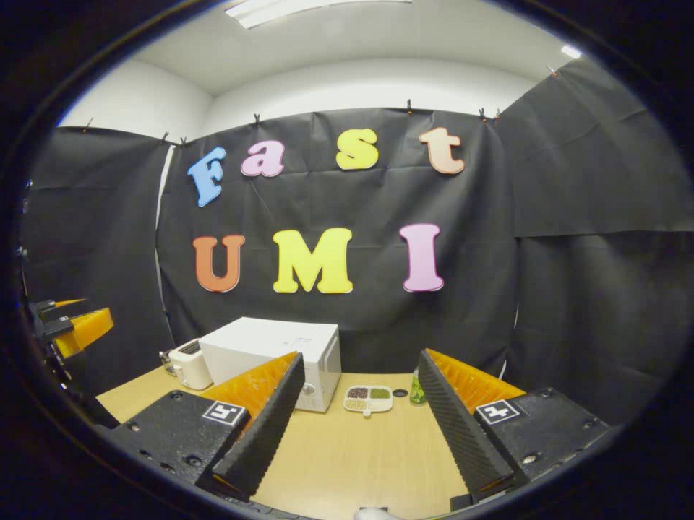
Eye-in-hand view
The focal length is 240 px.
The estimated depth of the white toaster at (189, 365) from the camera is 566 mm.
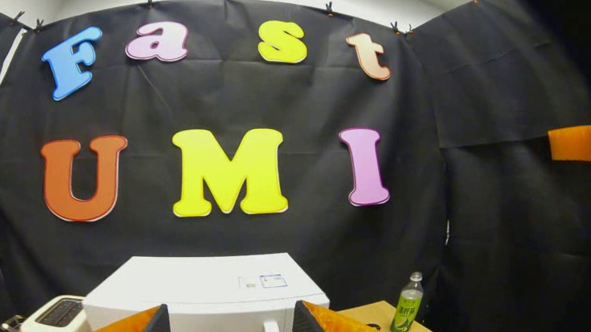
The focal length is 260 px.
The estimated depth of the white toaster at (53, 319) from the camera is 218 mm.
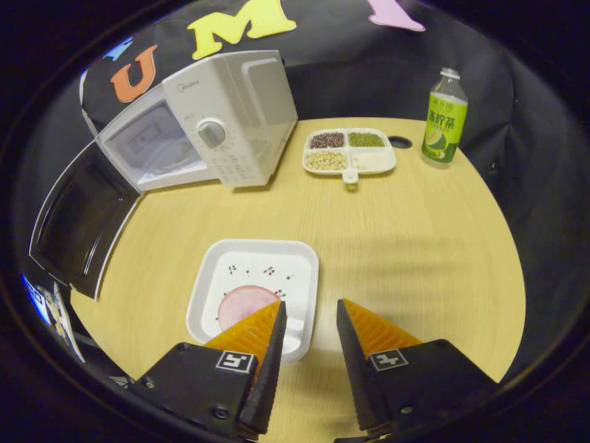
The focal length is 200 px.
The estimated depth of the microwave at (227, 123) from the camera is 200 mm.
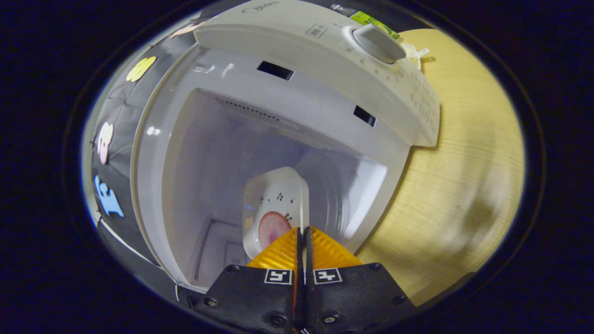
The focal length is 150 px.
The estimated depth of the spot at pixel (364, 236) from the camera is 148 mm.
